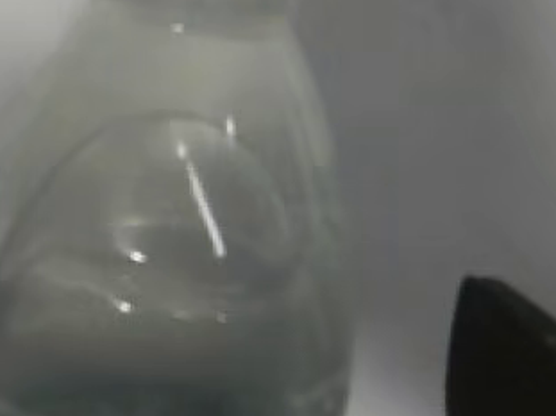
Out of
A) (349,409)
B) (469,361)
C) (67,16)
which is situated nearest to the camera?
(469,361)

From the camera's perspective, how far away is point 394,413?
7.08 inches

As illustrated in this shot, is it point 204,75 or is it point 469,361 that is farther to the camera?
point 204,75

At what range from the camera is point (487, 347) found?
0.11 meters

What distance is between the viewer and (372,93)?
0.503 feet

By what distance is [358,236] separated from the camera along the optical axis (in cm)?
16.4

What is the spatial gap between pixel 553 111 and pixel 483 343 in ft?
0.19

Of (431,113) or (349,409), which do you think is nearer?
(431,113)

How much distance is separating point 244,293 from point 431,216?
36mm

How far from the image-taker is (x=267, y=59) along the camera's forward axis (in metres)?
0.15

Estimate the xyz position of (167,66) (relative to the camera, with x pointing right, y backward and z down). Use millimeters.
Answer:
(-19, -150, -24)

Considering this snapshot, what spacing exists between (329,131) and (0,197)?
0.06 meters

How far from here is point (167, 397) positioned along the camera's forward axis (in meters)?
0.16

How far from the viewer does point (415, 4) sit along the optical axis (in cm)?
14.7

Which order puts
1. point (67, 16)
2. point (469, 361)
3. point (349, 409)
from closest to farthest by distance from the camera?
point (469, 361) → point (67, 16) → point (349, 409)

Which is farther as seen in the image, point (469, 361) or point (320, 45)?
point (320, 45)

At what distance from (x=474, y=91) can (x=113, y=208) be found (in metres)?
0.07

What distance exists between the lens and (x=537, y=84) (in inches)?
6.08

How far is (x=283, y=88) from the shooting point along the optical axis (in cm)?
15.2

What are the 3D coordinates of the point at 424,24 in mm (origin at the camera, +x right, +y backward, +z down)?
(24, -149, -31)

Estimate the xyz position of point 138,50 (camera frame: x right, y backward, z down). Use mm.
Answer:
(-24, -149, -27)

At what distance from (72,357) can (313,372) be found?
0.04 meters
